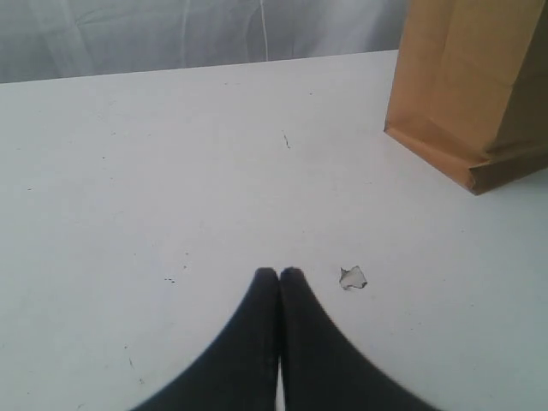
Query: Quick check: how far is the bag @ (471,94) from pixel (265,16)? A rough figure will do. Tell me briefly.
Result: Around 50 centimetres.
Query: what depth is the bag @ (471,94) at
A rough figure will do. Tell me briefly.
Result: Roughly 36 centimetres.
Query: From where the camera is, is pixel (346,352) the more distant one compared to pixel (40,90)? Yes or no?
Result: no
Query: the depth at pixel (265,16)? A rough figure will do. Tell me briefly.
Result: 77 centimetres or so.
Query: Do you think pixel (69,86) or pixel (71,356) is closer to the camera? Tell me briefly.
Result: Looks like pixel (71,356).
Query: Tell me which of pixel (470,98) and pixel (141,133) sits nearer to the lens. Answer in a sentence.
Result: Pixel (470,98) is nearer the lens.
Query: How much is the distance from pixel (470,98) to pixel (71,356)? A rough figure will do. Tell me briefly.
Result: Estimated: 36 centimetres.
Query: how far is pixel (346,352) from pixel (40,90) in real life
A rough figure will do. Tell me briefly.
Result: approx 70 centimetres
